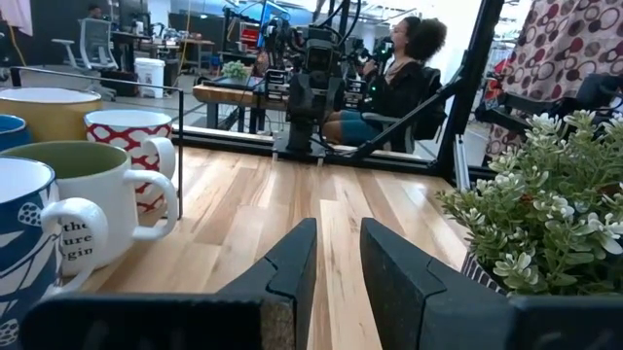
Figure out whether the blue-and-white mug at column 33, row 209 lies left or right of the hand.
left
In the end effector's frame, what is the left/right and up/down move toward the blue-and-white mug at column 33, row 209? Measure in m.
left by 0.166, down by 0.020
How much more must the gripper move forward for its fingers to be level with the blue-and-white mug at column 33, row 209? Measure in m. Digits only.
0.060
